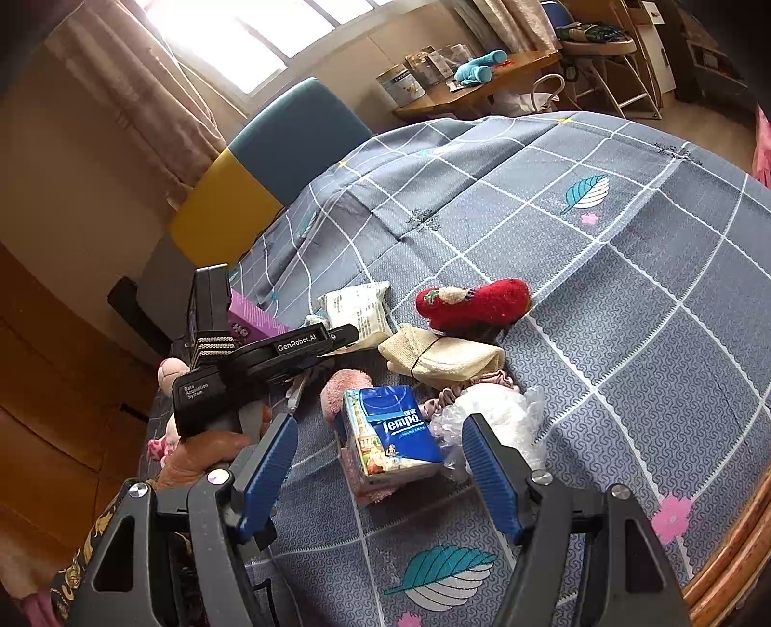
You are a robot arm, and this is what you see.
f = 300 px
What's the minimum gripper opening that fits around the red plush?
about 3 cm
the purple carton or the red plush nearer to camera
the red plush
